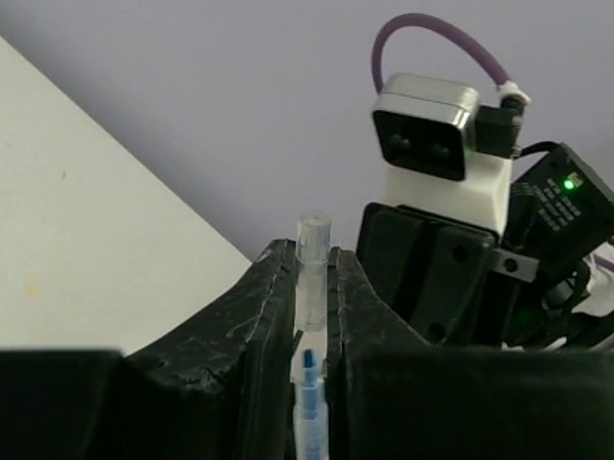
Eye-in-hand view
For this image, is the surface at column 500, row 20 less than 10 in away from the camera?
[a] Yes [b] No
[b]

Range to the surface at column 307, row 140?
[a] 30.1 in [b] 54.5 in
[a]

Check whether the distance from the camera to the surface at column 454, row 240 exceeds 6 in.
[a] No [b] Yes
[b]

